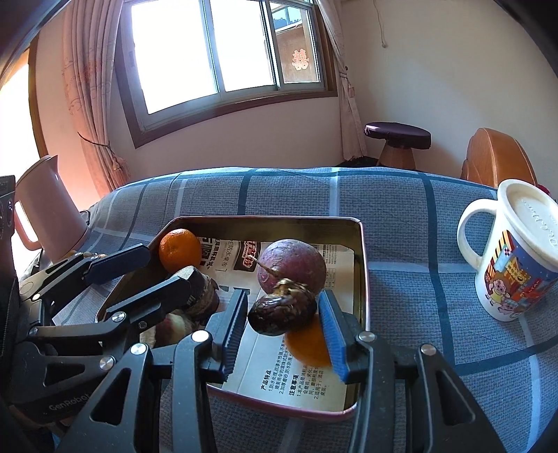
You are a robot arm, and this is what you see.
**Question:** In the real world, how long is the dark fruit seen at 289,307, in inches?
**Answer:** 1.4 inches

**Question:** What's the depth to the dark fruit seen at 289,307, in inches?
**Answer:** 4.1 inches

